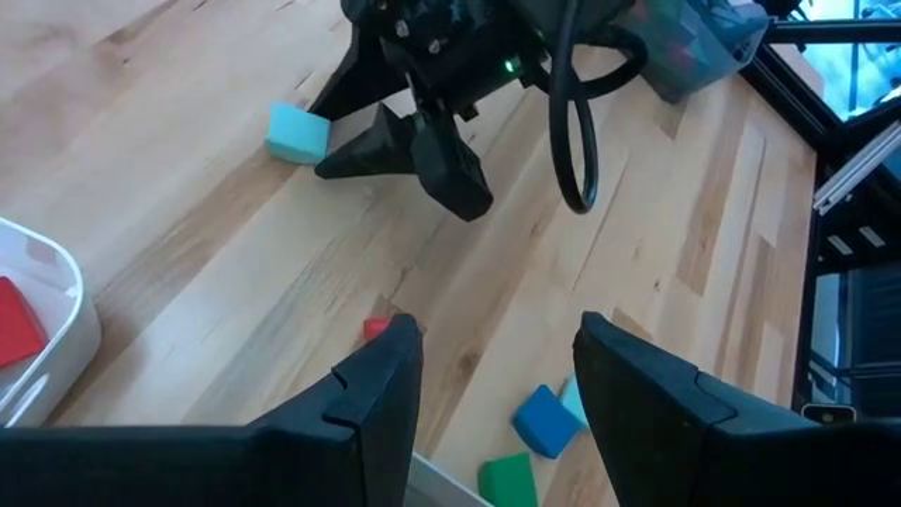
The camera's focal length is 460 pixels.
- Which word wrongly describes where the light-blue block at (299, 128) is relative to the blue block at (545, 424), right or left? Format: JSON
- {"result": "right"}
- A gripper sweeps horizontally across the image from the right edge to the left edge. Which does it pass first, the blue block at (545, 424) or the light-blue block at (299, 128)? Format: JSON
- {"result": "the blue block"}
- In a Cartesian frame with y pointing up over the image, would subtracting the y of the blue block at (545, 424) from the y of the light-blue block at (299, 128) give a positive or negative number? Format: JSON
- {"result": "positive"}
